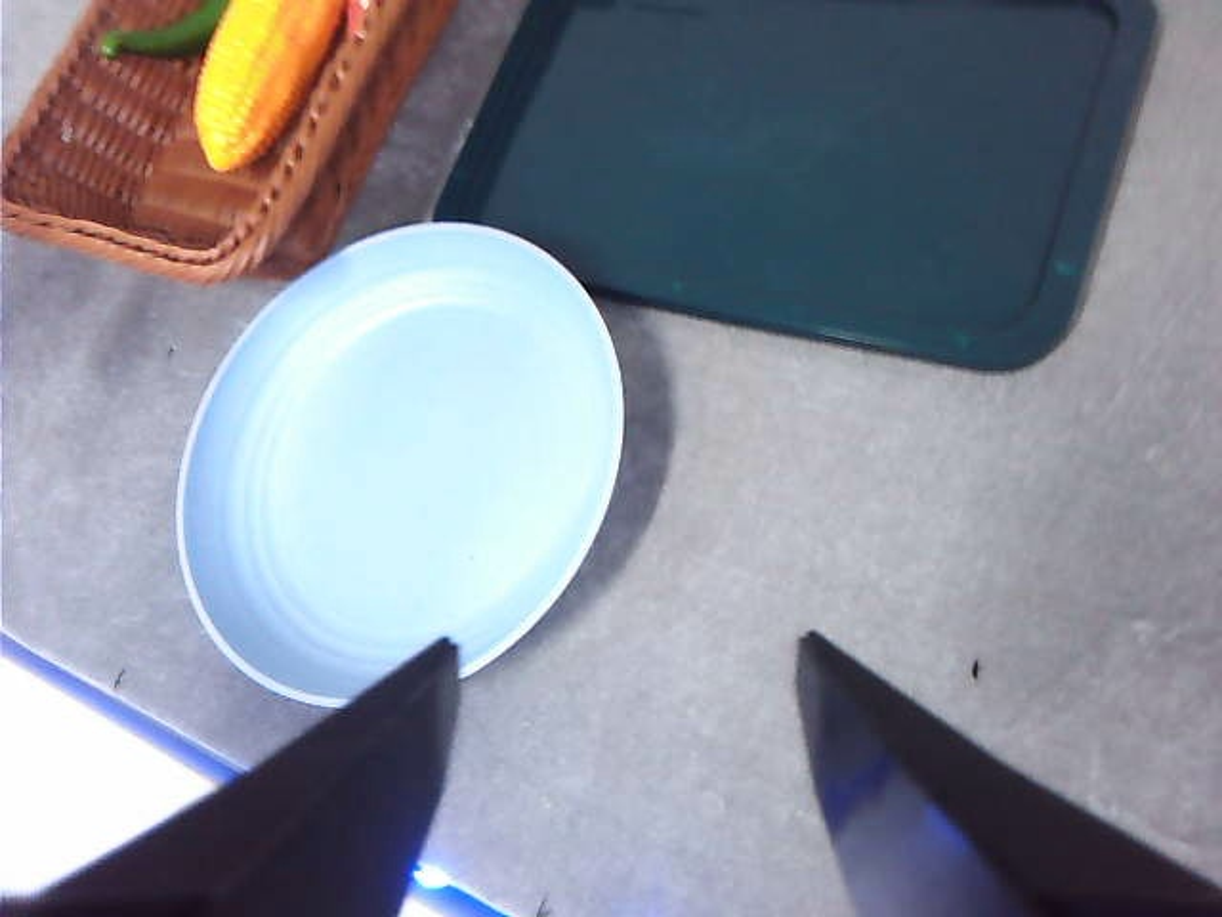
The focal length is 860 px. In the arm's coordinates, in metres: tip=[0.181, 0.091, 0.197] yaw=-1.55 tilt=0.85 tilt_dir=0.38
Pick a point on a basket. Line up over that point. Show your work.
Basket: at (193, 172)
Where the gripper would land: (827, 755)
Error right in the picture ~ -0.297 m
Error up in the picture ~ 0.293 m
Picture right, in the arm's axes = (cos(yaw), sin(yaw)) = (cos(-1.55), sin(-1.55)) = (0.021, -1.000)
Picture up, in the arm's axes = (-sin(yaw), cos(yaw)) = (1.000, 0.021)
Move = error right * picture right + error up * picture up = -0.297 * (0.021, -1.000) + 0.293 * (1.000, 0.021) = (0.287, 0.303) m
Goal = tip + move = (0.181, 0.091) + (0.287, 0.303) = (0.468, 0.394) m
Distance to move = sqrt(0.287**2 + 0.303**2) = 0.417 m
Already lined up (within 0.02 m)? 0.417 >= 0.02, so no
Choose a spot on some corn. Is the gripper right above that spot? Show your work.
Corn: at (270, 65)
Where the gripper would land: (827, 755)
Error right in the picture ~ -0.220 m
Error up in the picture ~ 0.305 m
Picture right, in the arm's axes = (cos(yaw), sin(yaw)) = (cos(-1.55), sin(-1.55)) = (0.021, -1.000)
Picture up, in the arm's axes = (-sin(yaw), cos(yaw)) = (1.000, 0.021)
Move = error right * picture right + error up * picture up = -0.220 * (0.021, -1.000) + 0.305 * (1.000, 0.021) = (0.300, 0.226) m
Goal = tip + move = (0.181, 0.091) + (0.300, 0.226) = (0.481, 0.317) m
Distance to move = sqrt(0.300**2 + 0.226**2) = 0.376 m
Lined up (within 0.02 m)? 0.376 >= 0.02, so no
